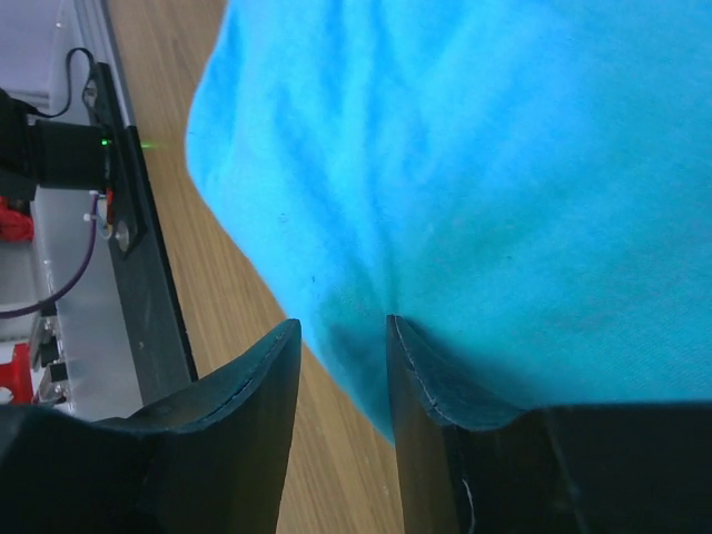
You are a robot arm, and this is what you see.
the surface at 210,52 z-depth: 277 millimetres.
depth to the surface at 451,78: 128 millimetres.
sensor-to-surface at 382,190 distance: 148 millimetres.
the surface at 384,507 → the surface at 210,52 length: 278 millimetres.
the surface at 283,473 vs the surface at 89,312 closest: The surface at 283,473.
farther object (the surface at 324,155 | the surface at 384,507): The surface at 384,507.
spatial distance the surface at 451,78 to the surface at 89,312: 592 millimetres.
